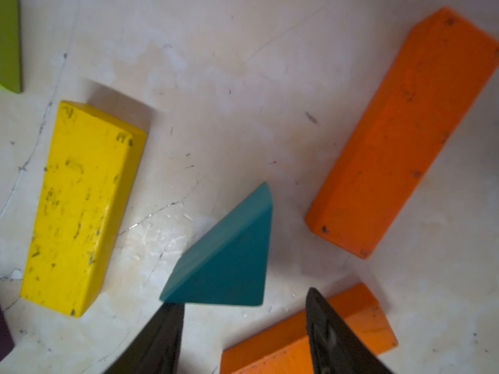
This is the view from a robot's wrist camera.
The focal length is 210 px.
What is the two-direction offset between the gripper axis and the teal triangle at pixel (x=225, y=256)? left 0.6 centimeters and up 3.0 centimeters
Camera-to-teal triangle at pixel (x=225, y=256) range? 8.0 centimeters
